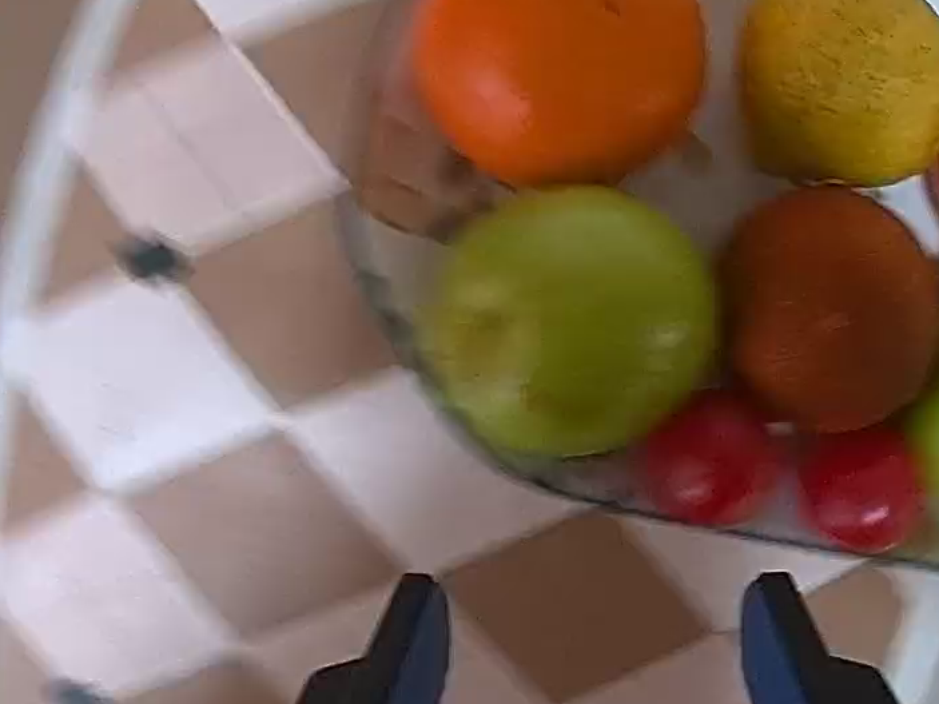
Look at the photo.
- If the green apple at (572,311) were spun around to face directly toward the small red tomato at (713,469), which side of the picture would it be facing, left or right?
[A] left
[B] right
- B
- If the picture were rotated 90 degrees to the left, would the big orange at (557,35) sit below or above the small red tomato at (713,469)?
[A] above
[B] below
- B
